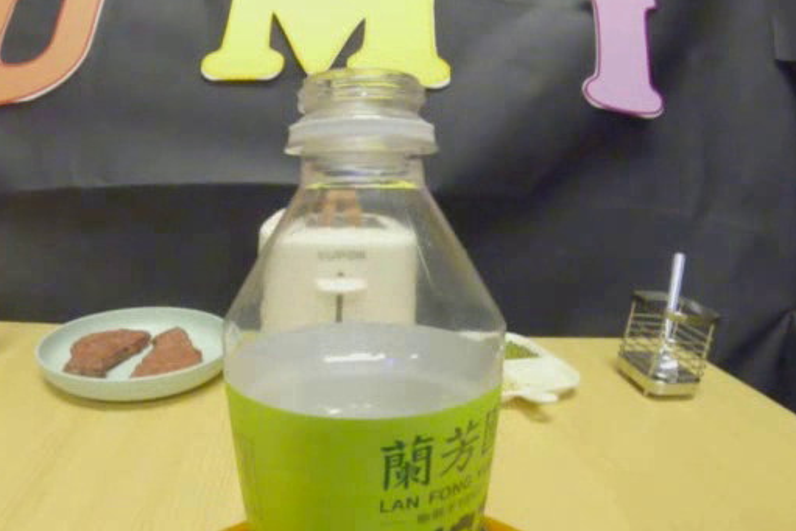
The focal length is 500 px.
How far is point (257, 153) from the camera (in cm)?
57.6
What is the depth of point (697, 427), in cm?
39.0
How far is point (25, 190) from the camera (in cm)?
53.7
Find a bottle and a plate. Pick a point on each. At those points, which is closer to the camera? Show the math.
Bottle: pixel (365, 330), depth ≈ 9.0 cm
Plate: pixel (116, 388), depth ≈ 36.5 cm
Comparison: 9.0 < 36.5
Closer to the camera: bottle
